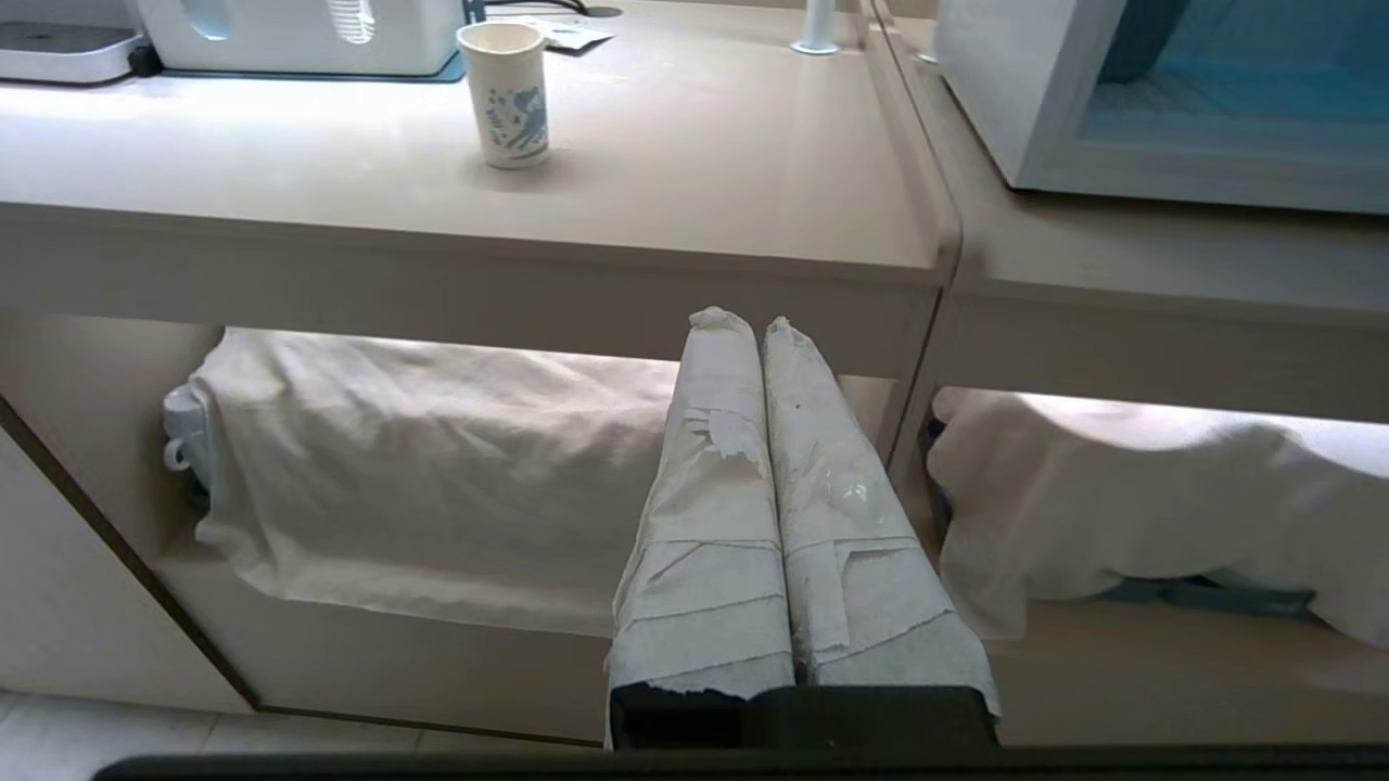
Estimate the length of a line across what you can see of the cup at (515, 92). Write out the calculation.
Real size ≈ 5.5 cm
Opposite edges: (471, 100), (545, 87)
Size in the image = √((545 − 471)² + (100 − 87)²) = 75 px
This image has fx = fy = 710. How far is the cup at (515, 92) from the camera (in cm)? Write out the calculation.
Depth = focal length × real size ÷ size in the image = 710 × 5.5 ÷ 75 = 52.1 cm
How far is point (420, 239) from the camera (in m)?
0.48
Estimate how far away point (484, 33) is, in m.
0.52
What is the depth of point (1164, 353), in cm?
48.5
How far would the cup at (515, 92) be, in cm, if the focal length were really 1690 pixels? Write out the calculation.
Depth = focal length × real size ÷ size in the image = 1690 × 5.5 ÷ 75 = 123.9 cm
